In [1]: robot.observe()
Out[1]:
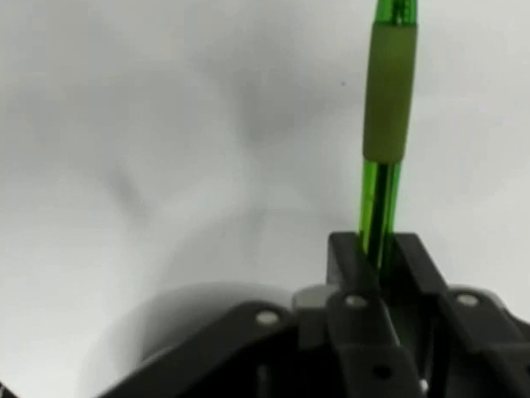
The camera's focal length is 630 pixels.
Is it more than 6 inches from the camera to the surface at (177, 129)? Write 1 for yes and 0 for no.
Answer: 1
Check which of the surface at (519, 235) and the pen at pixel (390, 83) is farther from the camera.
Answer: surface at (519, 235)
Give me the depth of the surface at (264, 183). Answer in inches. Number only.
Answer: 13.0
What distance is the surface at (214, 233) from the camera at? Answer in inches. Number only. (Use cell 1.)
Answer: 13.4
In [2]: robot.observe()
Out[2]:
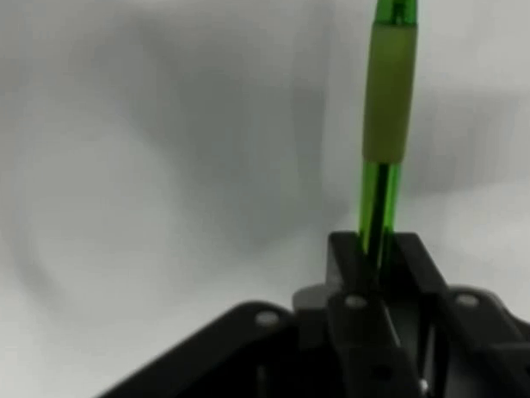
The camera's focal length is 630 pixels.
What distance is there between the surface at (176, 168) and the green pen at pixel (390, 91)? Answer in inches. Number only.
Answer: 3.9
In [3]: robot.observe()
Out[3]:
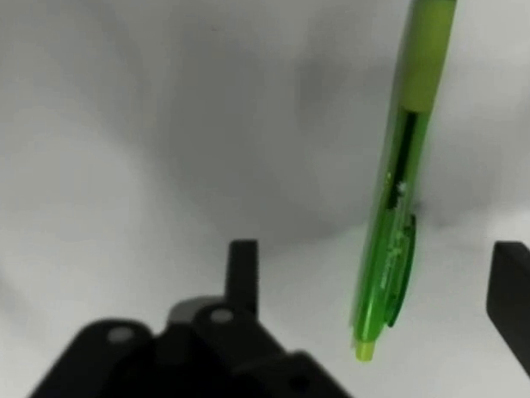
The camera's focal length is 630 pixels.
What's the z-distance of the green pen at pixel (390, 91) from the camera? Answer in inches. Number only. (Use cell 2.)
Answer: 5.8
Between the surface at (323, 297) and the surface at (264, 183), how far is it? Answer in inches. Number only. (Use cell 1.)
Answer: 7.4
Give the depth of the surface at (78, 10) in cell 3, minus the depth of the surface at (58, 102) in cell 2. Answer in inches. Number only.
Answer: -1.3
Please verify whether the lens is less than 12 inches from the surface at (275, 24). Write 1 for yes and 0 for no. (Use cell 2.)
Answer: 1
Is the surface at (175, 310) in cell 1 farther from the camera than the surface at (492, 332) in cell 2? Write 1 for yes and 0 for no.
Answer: 1
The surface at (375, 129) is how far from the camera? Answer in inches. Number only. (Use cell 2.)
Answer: 5.9
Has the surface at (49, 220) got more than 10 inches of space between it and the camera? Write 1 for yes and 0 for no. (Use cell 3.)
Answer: 0
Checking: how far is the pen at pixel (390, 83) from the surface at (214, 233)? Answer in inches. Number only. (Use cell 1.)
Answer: 8.2
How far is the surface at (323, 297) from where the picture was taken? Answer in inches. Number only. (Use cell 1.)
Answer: 5.7
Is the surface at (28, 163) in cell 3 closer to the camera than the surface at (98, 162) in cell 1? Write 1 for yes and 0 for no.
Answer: 1
